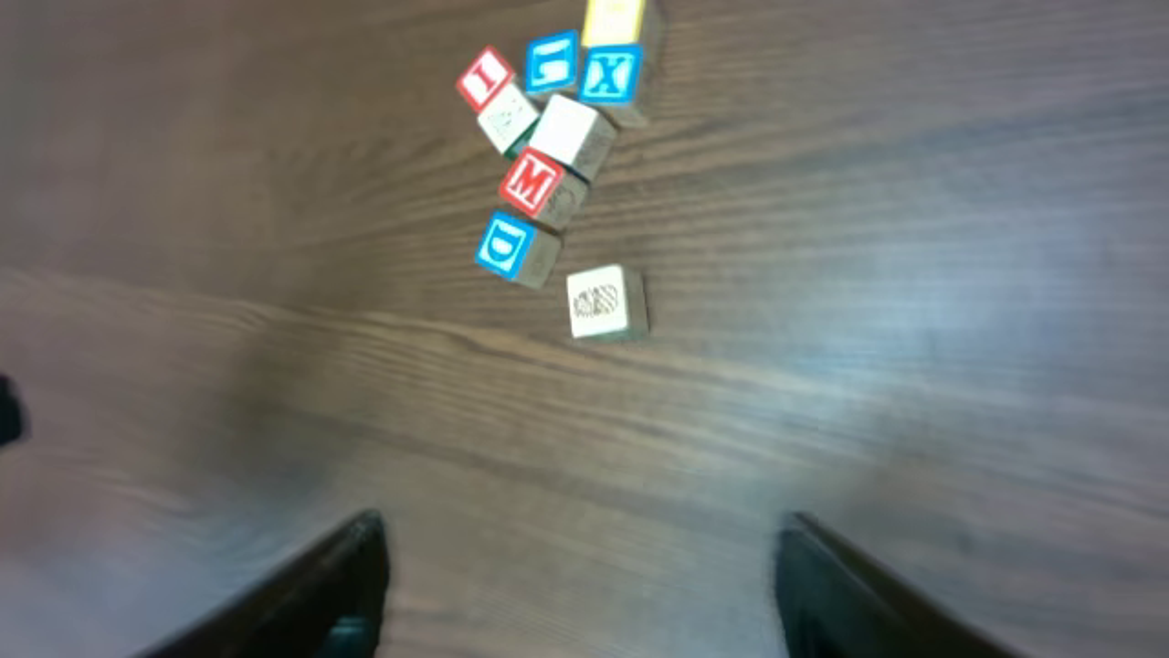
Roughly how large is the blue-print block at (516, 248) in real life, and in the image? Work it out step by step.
Physical size ≈ 4.2 cm
Endpoints: (484, 234), (554, 266)
Apparent size = √((554 − 484)² + (266 − 234)²) = 77 px
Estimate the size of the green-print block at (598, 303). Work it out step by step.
Physical size ≈ 3.9 cm
Endpoints: (569, 306), (647, 299)
Apparent size = √((647 − 569)² + (306 − 299)²) = 78 px
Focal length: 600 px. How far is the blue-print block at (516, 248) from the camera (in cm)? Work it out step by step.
Distance from the camera = focal length × physical size / apparent size = 600 × 4.2 / 77 = 32.7 cm
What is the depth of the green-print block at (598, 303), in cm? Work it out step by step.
Distance from the camera = focal length × physical size / apparent size = 600 × 3.9 / 78 = 30.0 cm
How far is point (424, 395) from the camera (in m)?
0.368
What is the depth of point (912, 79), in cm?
26.0
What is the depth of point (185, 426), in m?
0.485
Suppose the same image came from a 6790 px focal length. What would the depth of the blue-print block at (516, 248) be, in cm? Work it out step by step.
Distance from the camera = focal length × physical size / apparent size = 6790 × 4.2 / 77 = 370.4 cm
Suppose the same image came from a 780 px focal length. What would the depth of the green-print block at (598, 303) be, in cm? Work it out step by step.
Distance from the camera = focal length × physical size / apparent size = 780 × 3.9 / 78 = 39.0 cm
